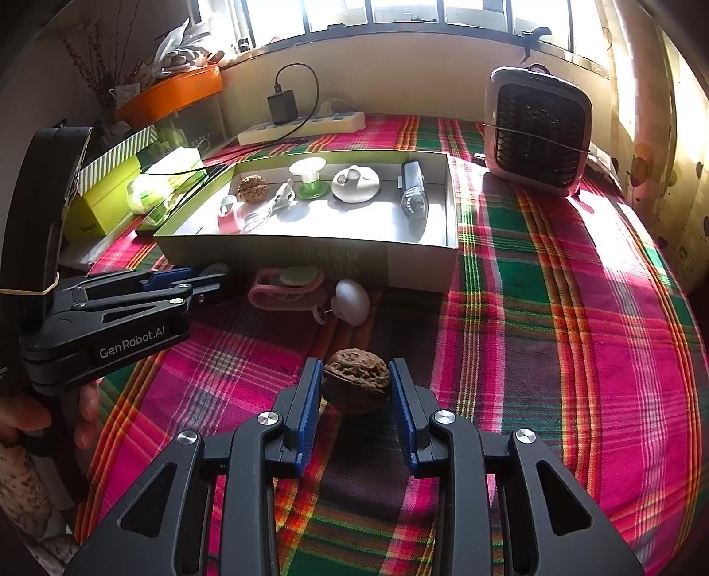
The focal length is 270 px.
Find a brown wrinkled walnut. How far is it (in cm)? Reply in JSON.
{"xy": [355, 383], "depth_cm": 10.6}
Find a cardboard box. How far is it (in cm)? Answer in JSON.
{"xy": [368, 243], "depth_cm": 14.2}
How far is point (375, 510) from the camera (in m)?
0.09
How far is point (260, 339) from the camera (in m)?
0.15
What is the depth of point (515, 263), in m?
0.17
